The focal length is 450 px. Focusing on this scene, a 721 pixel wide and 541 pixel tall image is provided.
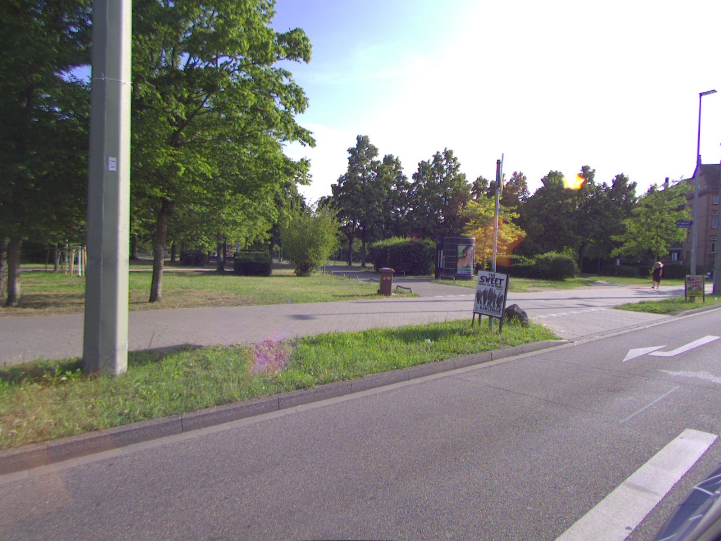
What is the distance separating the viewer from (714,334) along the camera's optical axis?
1037cm

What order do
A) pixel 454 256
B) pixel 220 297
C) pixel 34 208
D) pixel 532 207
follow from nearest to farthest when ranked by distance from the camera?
pixel 34 208, pixel 220 297, pixel 454 256, pixel 532 207

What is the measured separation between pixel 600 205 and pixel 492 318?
51502 millimetres

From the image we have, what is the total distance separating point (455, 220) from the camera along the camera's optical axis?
49.6 meters

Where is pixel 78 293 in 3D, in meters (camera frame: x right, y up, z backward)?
(-8.18, -0.64, -12.75)

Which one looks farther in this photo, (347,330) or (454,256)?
(454,256)

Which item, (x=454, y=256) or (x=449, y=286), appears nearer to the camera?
(x=449, y=286)

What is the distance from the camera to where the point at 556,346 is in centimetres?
851

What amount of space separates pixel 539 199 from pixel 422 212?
47.6ft

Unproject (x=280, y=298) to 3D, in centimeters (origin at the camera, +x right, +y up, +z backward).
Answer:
(-230, -76, -1281)

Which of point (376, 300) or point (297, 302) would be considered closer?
point (297, 302)

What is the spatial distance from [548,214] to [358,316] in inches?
2121

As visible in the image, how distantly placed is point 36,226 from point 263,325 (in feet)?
17.1

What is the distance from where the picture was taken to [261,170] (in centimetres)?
1333

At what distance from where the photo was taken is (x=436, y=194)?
50983mm

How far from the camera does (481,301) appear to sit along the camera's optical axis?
9.30 metres

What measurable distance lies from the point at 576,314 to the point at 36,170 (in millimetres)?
13409

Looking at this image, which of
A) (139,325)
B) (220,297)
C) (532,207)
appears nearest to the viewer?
(139,325)

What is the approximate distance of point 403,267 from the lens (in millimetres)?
32231

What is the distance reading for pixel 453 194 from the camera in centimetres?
4896

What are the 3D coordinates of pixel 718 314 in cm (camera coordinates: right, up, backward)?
(1148, -135, -1470)

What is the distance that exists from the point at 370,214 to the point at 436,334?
123 feet

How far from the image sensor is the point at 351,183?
157 feet
